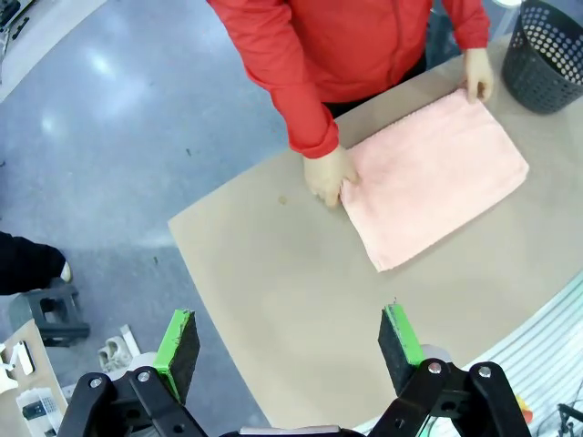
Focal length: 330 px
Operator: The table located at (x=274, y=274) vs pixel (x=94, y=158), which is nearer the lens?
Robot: the table located at (x=274, y=274)
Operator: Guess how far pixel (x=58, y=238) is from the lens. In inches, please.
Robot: 73.0 inches
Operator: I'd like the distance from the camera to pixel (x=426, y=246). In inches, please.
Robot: 24.6 inches
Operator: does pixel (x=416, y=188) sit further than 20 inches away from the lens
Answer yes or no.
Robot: yes
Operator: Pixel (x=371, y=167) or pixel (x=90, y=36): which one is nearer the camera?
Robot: pixel (x=371, y=167)
